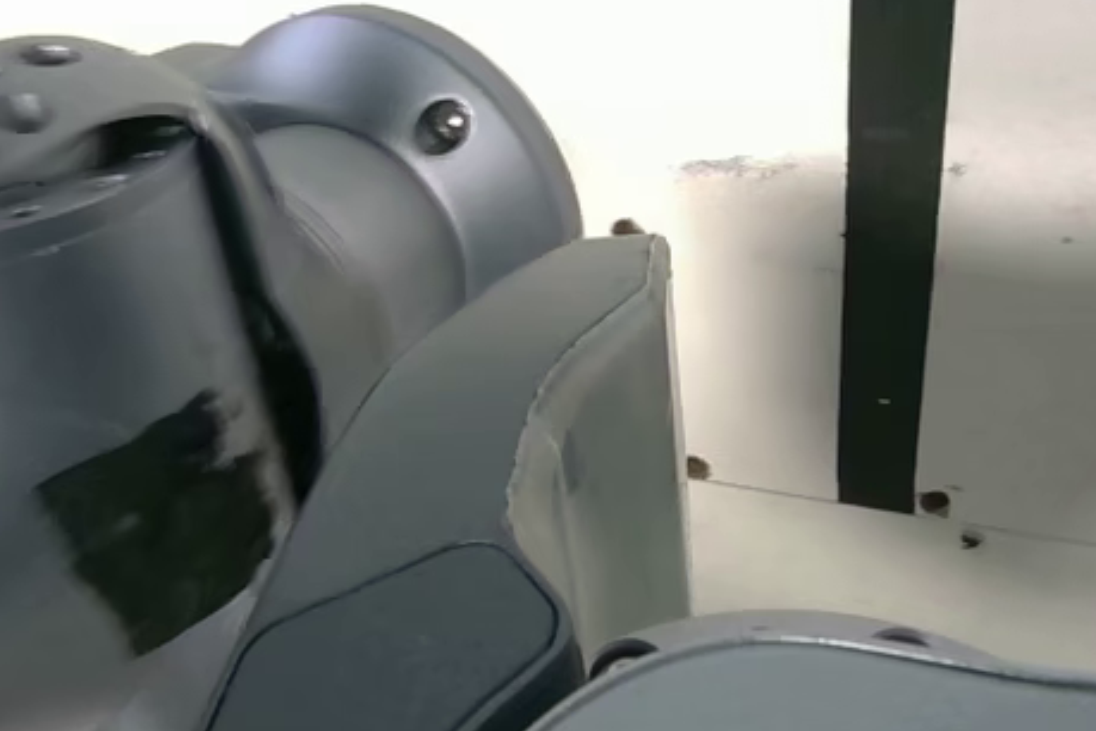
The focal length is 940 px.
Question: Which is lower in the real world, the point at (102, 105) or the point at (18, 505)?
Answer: The point at (102, 105).

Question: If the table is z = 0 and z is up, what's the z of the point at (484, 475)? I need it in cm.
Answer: 14.0 centimeters.

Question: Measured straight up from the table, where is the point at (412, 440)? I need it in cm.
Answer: 13.7 centimeters.

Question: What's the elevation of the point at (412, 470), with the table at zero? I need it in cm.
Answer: 14.1 centimeters.

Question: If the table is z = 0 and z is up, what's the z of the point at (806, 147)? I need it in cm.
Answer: 0.0 centimeters.

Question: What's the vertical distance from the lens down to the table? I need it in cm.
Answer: 19.4 centimeters.

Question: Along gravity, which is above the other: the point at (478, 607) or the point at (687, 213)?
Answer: The point at (478, 607).

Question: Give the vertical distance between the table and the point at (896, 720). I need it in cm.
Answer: 15.6 centimeters.

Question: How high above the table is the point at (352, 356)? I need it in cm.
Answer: 6.7 centimeters.

